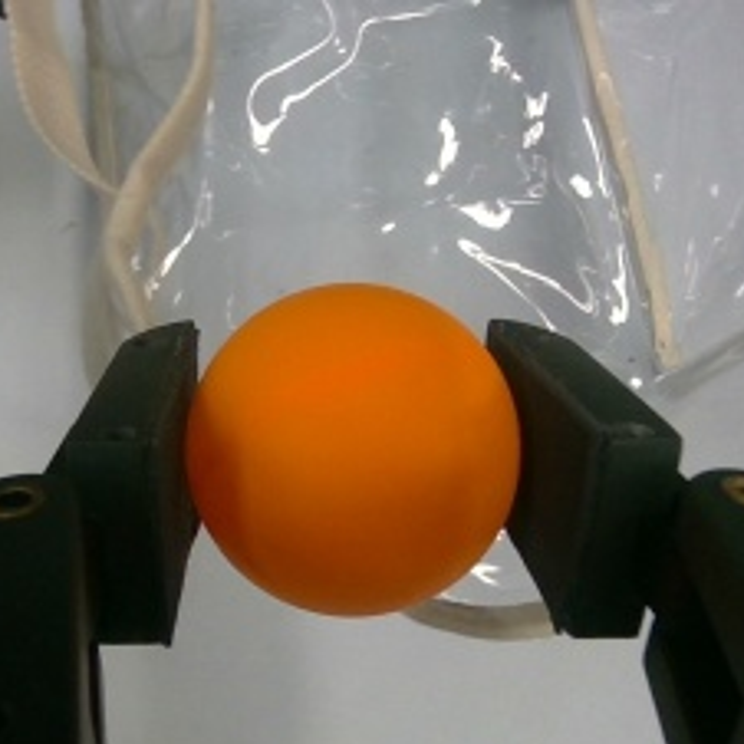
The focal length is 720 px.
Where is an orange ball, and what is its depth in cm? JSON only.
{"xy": [353, 436], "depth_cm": 8.6}
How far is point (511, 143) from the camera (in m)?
0.340
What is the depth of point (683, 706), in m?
0.070
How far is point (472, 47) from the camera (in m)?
0.348
